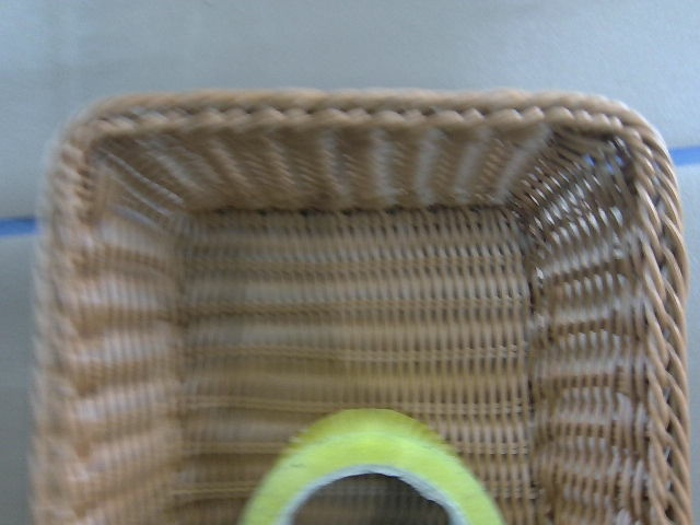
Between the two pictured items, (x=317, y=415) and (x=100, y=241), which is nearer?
(x=100, y=241)

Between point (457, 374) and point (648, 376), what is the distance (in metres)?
0.083

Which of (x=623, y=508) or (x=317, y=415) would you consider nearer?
(x=623, y=508)

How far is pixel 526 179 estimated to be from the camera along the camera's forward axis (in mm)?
235

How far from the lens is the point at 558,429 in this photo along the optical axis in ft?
0.762

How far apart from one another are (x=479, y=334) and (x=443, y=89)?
0.129 m

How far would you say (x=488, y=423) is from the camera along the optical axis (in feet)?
0.806

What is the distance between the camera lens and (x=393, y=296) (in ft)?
0.825

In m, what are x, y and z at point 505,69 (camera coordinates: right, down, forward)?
(0.082, -0.104, 0.269)

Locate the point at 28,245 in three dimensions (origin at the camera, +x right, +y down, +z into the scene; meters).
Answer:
(-0.165, -0.010, 0.260)

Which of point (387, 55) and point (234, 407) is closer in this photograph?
point (234, 407)

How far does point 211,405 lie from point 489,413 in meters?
0.134

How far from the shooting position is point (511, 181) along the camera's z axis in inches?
9.36

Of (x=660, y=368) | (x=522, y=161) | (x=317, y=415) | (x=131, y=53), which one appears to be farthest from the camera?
(x=131, y=53)

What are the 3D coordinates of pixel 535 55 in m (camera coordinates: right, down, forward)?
(0.098, -0.112, 0.270)

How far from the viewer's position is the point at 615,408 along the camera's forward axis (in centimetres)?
20.8

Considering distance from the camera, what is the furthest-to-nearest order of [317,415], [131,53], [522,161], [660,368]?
[131,53] → [317,415] → [522,161] → [660,368]

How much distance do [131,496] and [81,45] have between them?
0.228 meters

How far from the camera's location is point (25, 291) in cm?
25.8

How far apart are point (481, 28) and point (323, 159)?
12.5 cm

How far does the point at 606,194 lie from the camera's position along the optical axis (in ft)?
0.691

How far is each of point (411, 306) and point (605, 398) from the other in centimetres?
9.3

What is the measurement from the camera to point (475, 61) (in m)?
0.269
